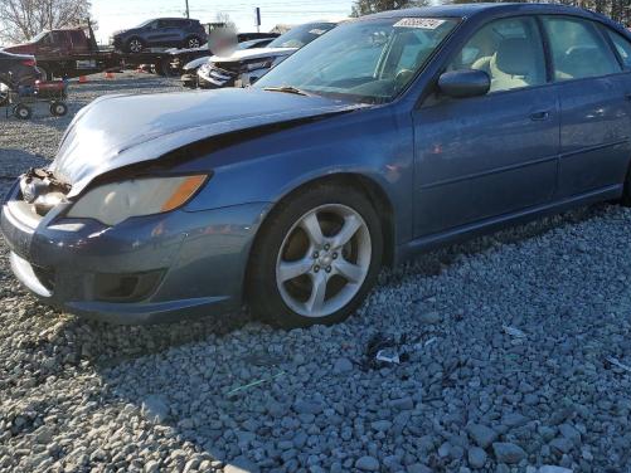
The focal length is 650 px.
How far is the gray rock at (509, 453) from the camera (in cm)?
209.6
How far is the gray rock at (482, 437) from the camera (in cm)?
219.1
